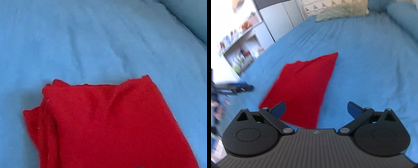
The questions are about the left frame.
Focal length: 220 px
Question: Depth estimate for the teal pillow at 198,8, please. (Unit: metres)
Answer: 0.867 metres

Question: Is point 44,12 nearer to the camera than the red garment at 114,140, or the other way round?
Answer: the red garment at 114,140

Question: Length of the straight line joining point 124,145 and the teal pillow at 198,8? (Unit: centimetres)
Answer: 85.1 centimetres

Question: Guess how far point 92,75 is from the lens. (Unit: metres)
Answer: 0.403 metres

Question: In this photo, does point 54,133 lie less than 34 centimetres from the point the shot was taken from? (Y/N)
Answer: Y

